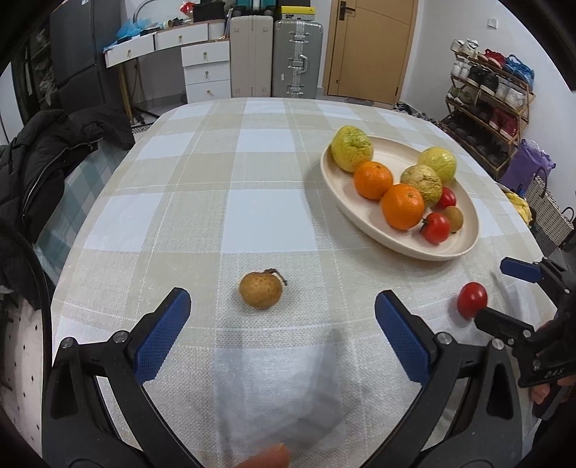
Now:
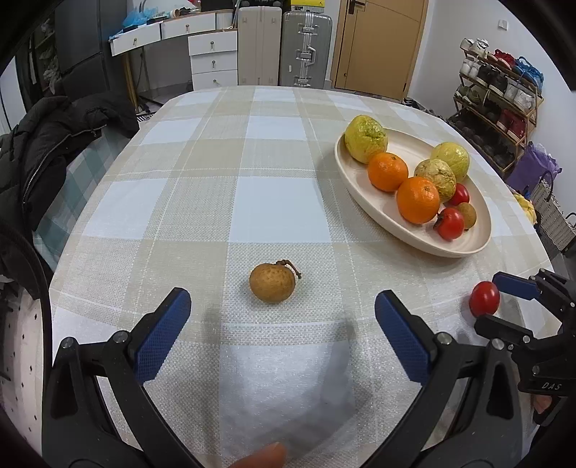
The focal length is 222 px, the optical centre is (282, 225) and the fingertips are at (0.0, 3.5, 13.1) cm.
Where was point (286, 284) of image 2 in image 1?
[273, 291]
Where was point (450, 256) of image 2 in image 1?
[436, 259]
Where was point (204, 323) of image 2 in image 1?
[199, 329]
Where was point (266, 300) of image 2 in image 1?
[256, 306]
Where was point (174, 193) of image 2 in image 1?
[170, 207]
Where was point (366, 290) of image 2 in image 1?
[351, 295]
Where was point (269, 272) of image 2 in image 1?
[257, 280]
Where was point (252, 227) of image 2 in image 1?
[242, 238]
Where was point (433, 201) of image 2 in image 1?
[418, 207]
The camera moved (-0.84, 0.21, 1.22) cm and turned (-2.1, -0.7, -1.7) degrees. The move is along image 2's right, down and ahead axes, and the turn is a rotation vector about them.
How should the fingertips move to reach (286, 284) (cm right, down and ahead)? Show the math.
In image 1: (273, 291)
Lens distortion: small
Corrected for the turn = (273, 291) rotated by (2.1, 0.7, 1.7) degrees = (274, 282)
Disparity in x = 274 - 286 = -12 px
Pixels from centre = 274 - 282 = -8 px
Depth = (focal length * move right - pixels from centre * move ahead) / disparity = (222 * (-0.84) - (-8) * 1.22) / (-12) = (-186.48 - (-9.76)) / (-12) = -176.72 / (-12) = 14.7 cm
Right of the camera = (x - centre x) * depth / focal length = (286 - 282) * 14.7 / 222 = 0.3 cm
Down from the camera = (y - centre y) * depth / focal length = (284 - 225) * 14.7 / 222 = 3.9 cm
From the fingertips = (right, down, depth) - fingertips = (0.3, 3.9, 14.7) - (0.0, 3.5, 13.1) = (0.3, 0.4, 1.6) cm
Is that point where the fingertips would close? maybe
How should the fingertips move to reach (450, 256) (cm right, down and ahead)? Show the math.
In image 1: (436, 259)
Lens distortion: too large to triangulate
Depth by eye: about 16.3 cm
Right of the camera: about 15.8 cm
Down from the camera: about 2.9 cm
From the fingertips = (right, down, depth) - fingertips = (15.8, 2.9, 16.3) - (0.0, 3.5, 13.1) = (15.8, -0.6, 3.2) cm
Is that point where the fingertips would close? no
